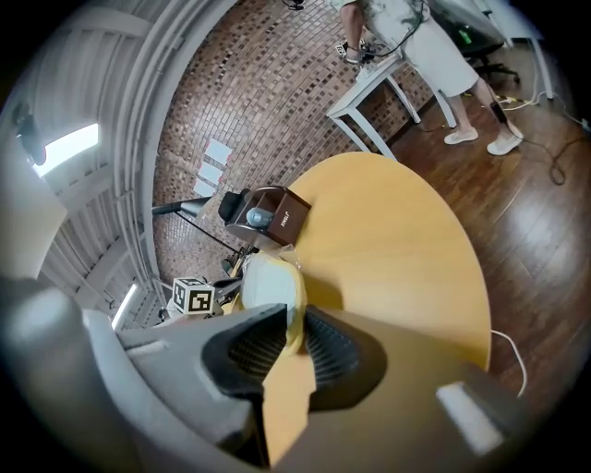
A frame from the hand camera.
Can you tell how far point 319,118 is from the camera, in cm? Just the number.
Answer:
113.7
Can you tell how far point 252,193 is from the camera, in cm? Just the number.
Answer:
30.4
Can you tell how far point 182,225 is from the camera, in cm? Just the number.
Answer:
195.7
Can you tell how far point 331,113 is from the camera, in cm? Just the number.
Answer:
98.8
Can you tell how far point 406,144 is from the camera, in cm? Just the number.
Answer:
104.5
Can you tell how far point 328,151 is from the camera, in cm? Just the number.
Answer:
135.4
